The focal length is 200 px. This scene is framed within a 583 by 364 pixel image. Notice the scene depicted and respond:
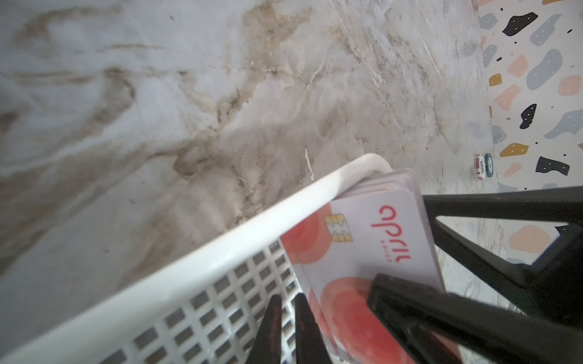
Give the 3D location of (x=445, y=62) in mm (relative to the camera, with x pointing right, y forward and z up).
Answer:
(205, 267, 157)

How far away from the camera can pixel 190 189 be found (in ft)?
0.275

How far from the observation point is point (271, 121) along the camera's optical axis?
0.108m

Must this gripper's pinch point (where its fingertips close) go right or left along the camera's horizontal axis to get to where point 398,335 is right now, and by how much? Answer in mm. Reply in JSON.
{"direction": "right", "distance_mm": 40}

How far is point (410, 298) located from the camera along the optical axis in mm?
65

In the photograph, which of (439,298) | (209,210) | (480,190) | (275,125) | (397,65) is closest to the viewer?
(439,298)

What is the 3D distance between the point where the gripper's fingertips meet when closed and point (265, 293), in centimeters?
1.2

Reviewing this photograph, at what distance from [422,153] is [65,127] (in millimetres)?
257

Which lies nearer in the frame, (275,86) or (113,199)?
(113,199)

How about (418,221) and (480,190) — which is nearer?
(418,221)

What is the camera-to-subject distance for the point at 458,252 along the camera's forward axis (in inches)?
4.29

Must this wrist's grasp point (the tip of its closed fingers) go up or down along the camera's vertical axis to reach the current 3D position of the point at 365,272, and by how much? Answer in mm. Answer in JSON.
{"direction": "up", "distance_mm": 22}

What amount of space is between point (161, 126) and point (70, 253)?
0.048 metres

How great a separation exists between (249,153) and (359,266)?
0.068 m

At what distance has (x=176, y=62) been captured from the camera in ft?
0.274

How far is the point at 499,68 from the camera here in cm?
43.0

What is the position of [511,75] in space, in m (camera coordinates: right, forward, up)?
(0.458, 0.420, 0.223)

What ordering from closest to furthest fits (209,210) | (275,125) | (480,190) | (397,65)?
(209,210) → (275,125) → (397,65) → (480,190)

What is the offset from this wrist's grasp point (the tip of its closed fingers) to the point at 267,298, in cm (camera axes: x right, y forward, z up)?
(-0.9, 0.4, 0.3)

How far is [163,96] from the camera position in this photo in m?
0.080

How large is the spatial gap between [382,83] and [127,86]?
0.179 meters

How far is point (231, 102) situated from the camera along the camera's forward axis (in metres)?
0.096

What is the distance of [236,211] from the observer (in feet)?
0.310

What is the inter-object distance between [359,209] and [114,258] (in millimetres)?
85

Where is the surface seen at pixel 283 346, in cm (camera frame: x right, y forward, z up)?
(-0.3, 10.1, -7.2)

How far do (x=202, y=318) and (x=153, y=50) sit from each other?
100mm

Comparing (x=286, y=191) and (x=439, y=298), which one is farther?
(x=286, y=191)
